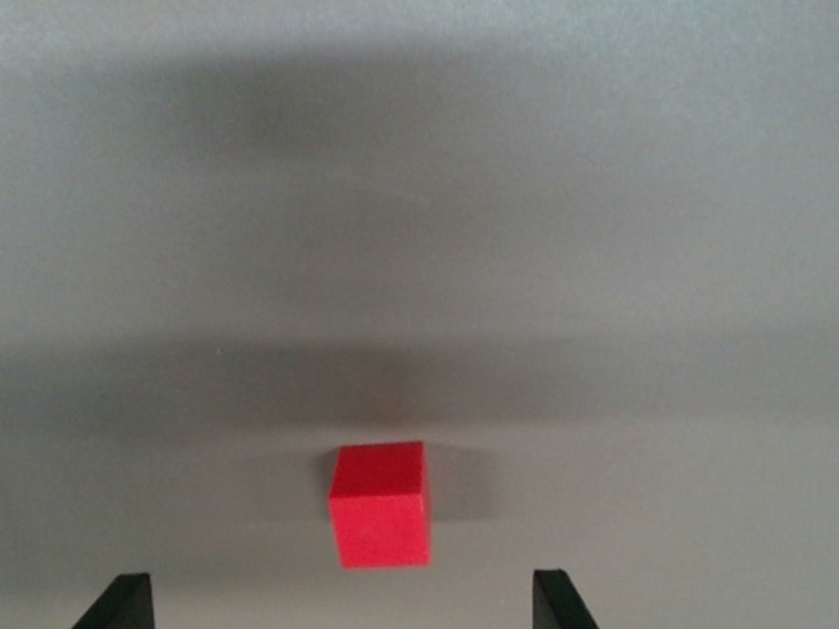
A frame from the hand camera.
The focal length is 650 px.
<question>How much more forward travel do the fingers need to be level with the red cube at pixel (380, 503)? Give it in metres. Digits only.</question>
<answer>0.076</answer>
